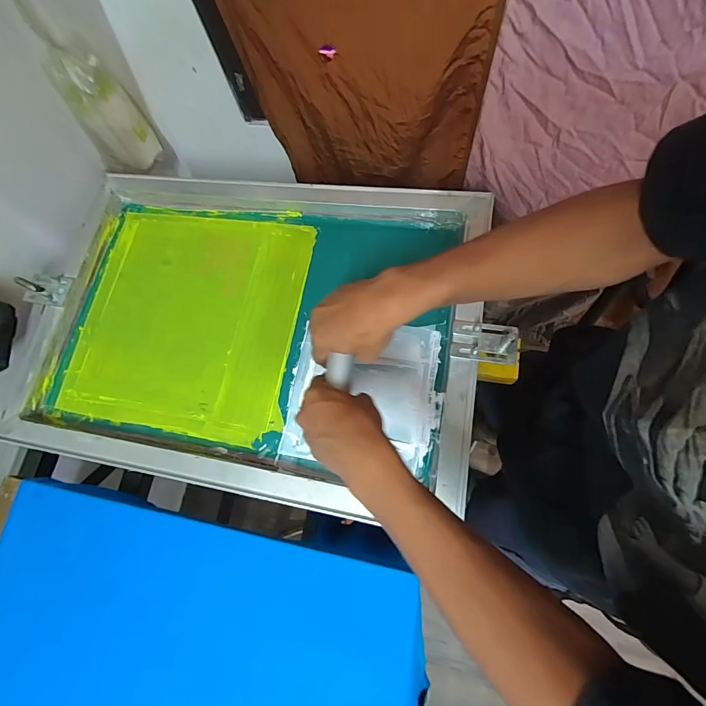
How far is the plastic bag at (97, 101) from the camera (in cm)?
74.2
